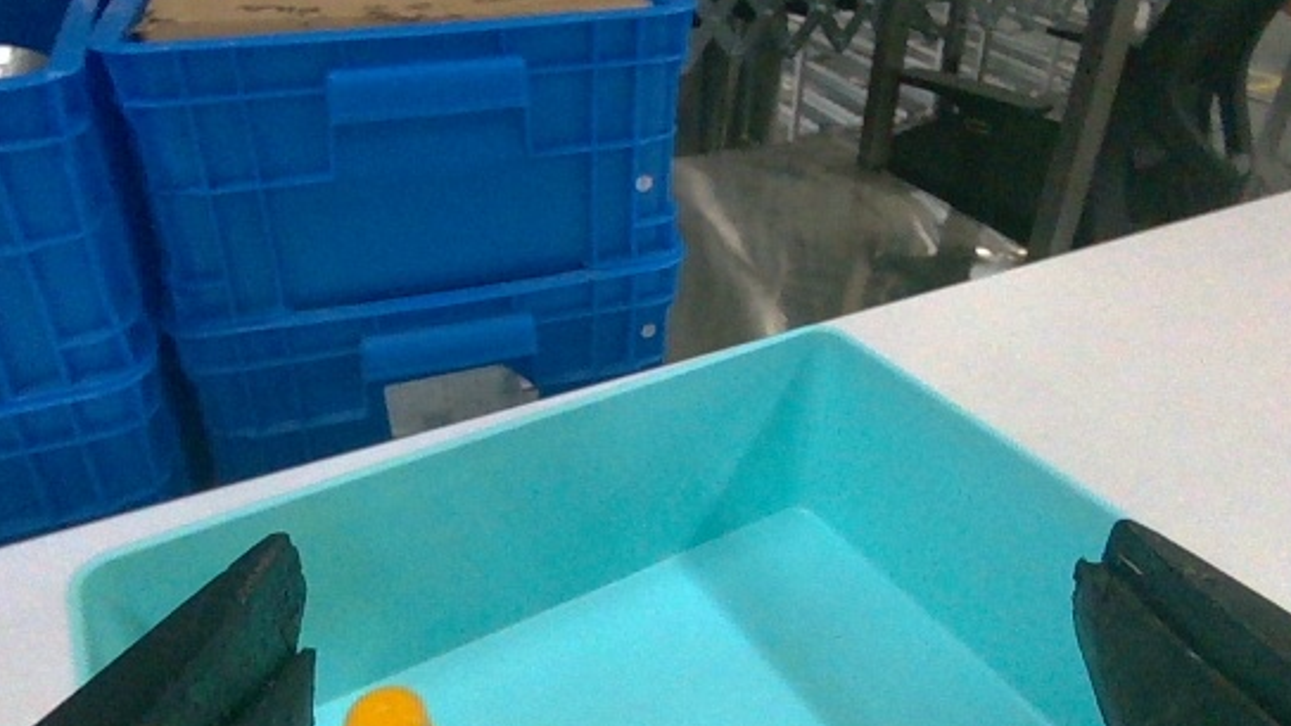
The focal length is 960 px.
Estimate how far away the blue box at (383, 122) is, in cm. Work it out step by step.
Actual size ≈ 29.6 cm
Opposite edges: (141, 158), (676, 79)
Apparent size = √((676 − 141)² + (158 − 79)²) = 541 px
Distance = focal length × actual size / apparent size = 960 × 29.6 / 541 = 52.5 cm
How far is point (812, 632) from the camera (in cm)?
40.8
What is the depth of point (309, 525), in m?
0.340
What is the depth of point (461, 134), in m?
0.533
